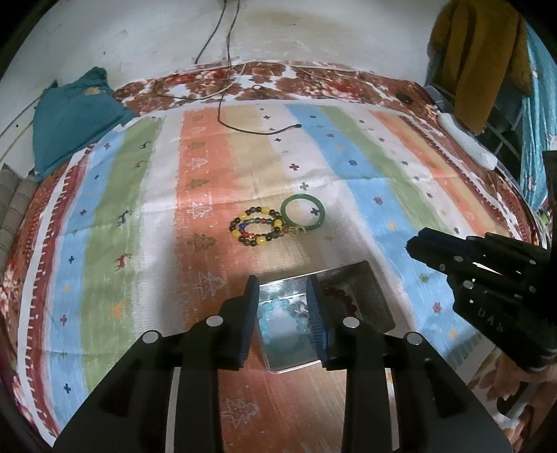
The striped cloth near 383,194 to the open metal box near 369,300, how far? About 256 mm.
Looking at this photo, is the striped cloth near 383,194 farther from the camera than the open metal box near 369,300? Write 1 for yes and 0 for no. 1
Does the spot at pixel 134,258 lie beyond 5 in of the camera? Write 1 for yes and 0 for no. 1
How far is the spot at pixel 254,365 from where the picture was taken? Somewhere near 210 mm.
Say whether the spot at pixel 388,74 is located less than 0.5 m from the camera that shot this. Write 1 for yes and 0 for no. 0
